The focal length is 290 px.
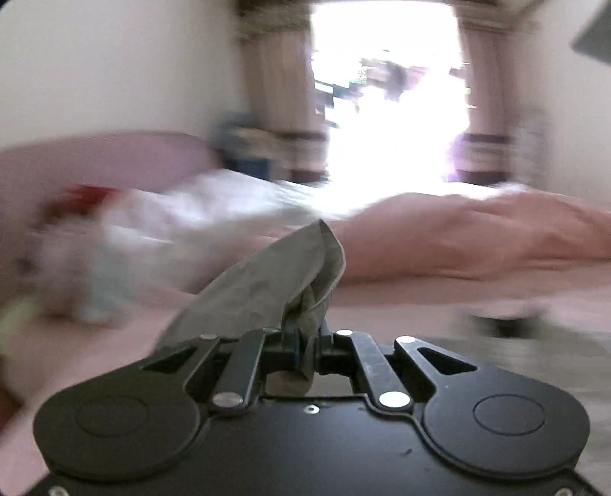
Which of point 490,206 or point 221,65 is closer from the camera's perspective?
point 490,206

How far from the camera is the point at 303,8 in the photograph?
1.879m

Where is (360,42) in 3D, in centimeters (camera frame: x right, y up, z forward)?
(50.7, 219.0, 236.3)

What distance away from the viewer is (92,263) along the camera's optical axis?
21.12 inches

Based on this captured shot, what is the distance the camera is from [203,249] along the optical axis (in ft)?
2.150

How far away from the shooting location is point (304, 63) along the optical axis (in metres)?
2.036

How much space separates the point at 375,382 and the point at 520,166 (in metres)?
2.659

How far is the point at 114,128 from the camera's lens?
50.56 inches

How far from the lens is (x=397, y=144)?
2815 mm

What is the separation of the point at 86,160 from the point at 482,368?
4.744 ft

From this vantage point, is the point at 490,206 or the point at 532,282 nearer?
the point at 532,282

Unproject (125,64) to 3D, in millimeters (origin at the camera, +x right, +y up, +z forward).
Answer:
(-1201, 1200, 1229)

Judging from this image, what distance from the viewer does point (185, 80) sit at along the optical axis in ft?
5.782

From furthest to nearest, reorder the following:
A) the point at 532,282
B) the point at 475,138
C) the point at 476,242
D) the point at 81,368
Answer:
the point at 475,138
the point at 476,242
the point at 532,282
the point at 81,368

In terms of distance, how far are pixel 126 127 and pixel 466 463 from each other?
1.963 metres

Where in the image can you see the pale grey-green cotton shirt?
(267, 282)

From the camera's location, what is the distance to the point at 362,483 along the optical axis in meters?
0.037

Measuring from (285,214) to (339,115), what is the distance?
2.570m
